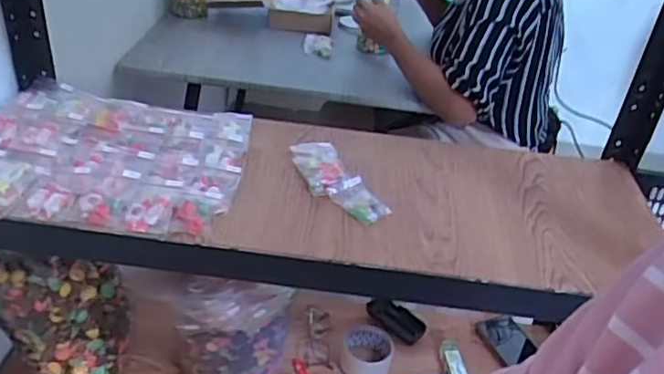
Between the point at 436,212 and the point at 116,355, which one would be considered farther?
the point at 116,355

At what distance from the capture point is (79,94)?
0.883 meters

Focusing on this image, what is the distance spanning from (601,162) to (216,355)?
2.174ft

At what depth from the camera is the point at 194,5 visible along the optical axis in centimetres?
147.2

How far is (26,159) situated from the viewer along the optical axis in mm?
748

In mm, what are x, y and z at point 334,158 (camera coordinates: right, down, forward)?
(4, -41, 853)

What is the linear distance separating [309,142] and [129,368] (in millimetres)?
485

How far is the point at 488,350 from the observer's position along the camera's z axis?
109.8 cm

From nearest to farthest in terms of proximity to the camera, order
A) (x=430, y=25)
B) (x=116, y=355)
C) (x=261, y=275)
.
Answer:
1. (x=261, y=275)
2. (x=116, y=355)
3. (x=430, y=25)

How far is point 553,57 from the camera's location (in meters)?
1.529

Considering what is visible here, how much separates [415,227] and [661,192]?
603mm

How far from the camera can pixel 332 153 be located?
85.6cm

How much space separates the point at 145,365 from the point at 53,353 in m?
0.195

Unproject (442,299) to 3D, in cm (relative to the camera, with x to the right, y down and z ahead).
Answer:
(13.0, 13.3, 70.7)

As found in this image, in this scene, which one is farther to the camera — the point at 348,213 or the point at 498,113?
the point at 498,113

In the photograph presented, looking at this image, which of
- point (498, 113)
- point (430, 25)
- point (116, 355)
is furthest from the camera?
point (430, 25)

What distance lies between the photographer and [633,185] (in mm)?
907

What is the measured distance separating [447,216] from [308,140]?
23.9cm

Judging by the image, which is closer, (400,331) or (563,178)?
(563,178)

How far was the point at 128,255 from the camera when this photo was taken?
0.714m

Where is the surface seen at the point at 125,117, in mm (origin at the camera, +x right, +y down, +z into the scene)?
(-297, -100, 866)

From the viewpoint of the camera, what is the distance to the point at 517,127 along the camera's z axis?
150.7 cm

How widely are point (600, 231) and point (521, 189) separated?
4.81 inches
